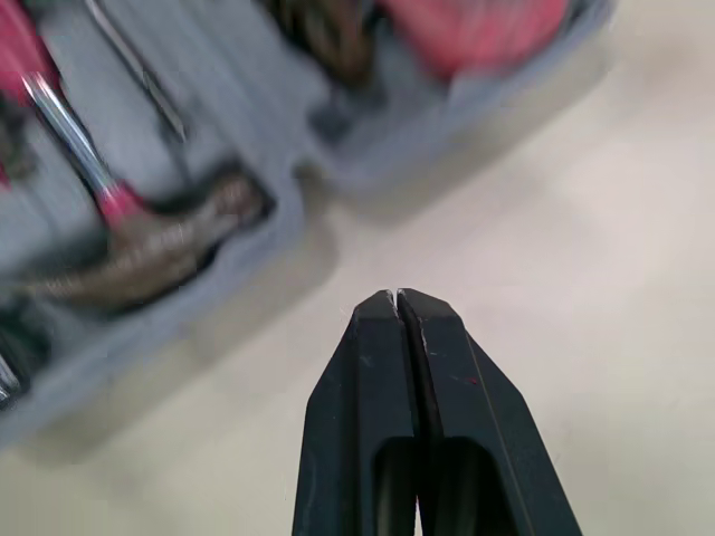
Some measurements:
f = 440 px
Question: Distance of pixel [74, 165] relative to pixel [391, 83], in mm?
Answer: The 3D distance between pixel [391, 83] and pixel [74, 165] comes to 108 millimeters.

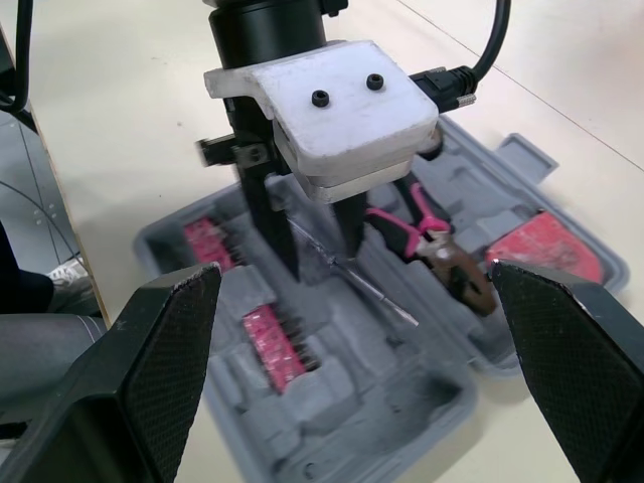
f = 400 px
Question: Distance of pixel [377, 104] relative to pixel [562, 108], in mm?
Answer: The 3D distance between pixel [562, 108] and pixel [377, 104] comes to 297 millimeters.

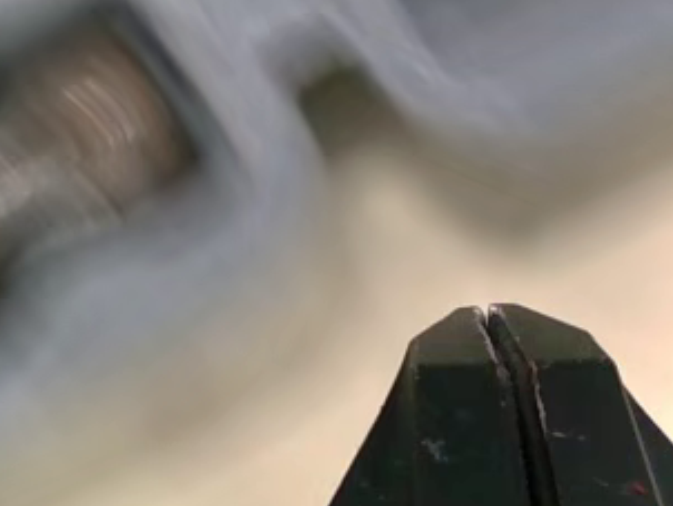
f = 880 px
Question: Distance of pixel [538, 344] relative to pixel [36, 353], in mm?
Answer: The 3D distance between pixel [36, 353] and pixel [538, 344] comes to 54 millimeters.

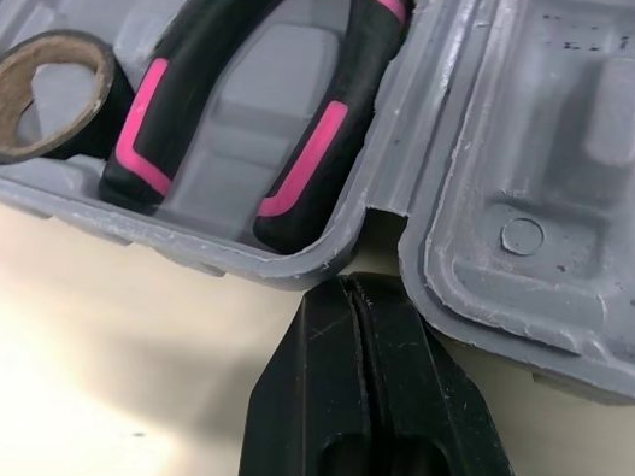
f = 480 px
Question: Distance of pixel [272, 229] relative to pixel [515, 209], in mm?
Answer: The 3D distance between pixel [515, 209] and pixel [272, 229] comes to 44 millimeters.

